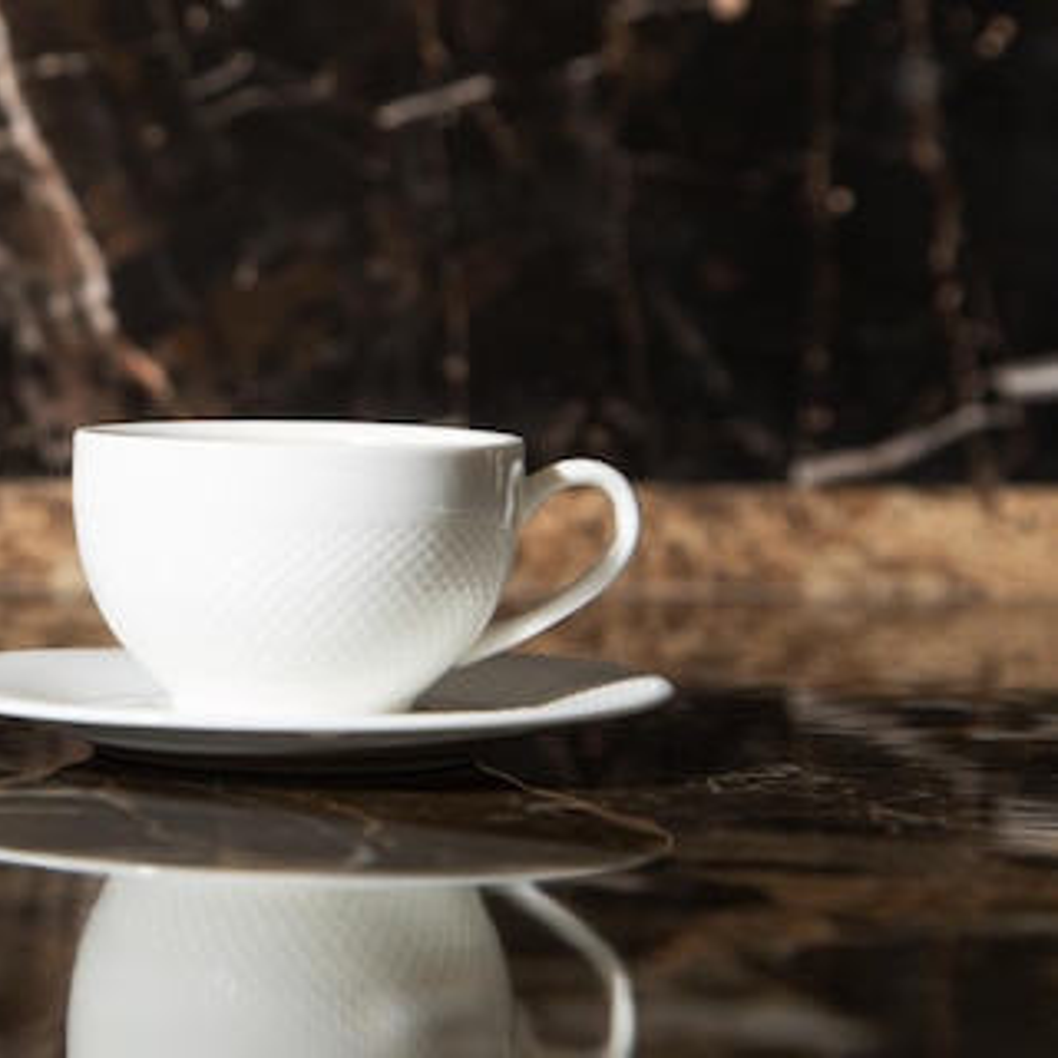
In real life, the cup rim at 305,434 is about 4in long.
The coffee cup handle at 590,576 and the saucer rim at 305,729 sit about 4in from each other.
The length of the coffee cup handle at 590,576 is about 2in.
The distance between the lens and the saucer rim at 305,729 is 28in.
The maximum extent of the white coffee cup is roughly 4in.
